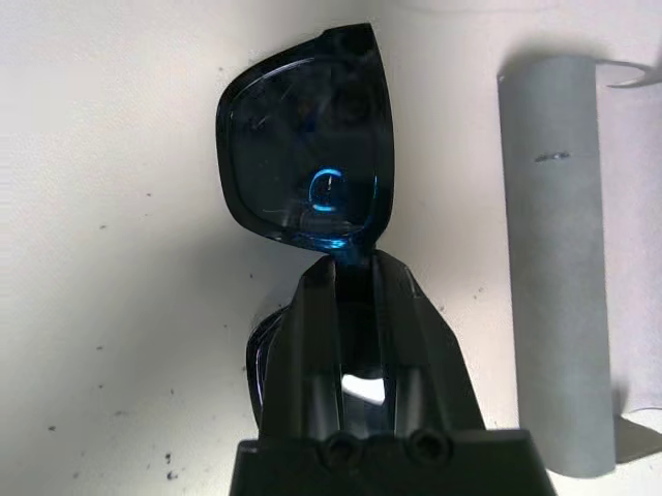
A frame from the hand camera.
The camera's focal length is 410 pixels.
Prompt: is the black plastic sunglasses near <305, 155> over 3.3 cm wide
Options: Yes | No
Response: Yes

